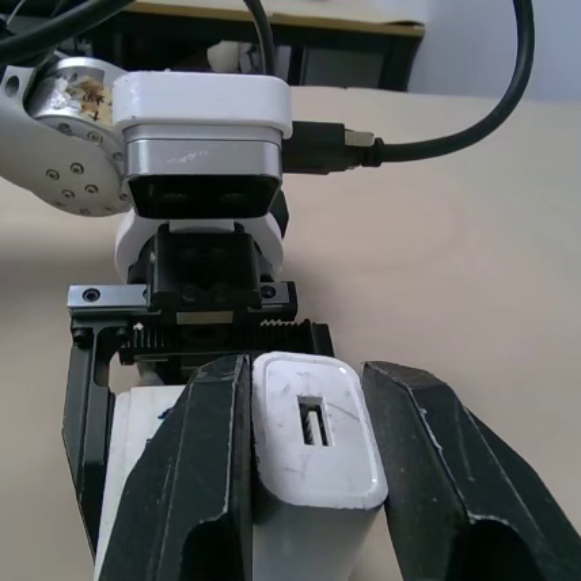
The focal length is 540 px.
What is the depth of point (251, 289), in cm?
17.4
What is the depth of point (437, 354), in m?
0.25
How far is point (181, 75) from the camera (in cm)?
13.8
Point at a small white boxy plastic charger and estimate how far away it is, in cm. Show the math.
Pixel: (319, 462)
Endpoints: (265, 493), (386, 493)
Apparent size = 386 - 265 = 121 px
Real size ~ 1.9 cm
Distance = focal length * real size / apparent size = 540 * 1.9 / 121 = 8.5 cm
